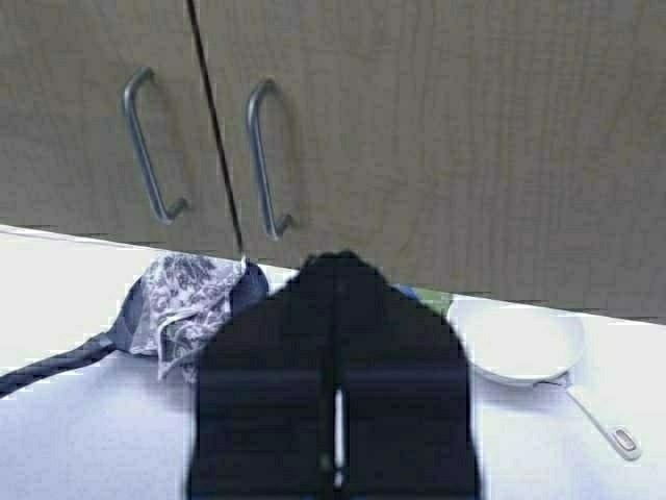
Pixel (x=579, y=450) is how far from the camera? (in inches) 27.1 in
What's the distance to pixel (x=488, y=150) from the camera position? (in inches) 13.4 in
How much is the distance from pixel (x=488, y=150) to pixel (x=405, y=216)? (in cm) 6.9 cm
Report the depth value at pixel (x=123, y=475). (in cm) 68.7 cm
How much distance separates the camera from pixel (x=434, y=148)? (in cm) 34.8 cm
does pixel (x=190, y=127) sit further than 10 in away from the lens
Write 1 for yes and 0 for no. 1
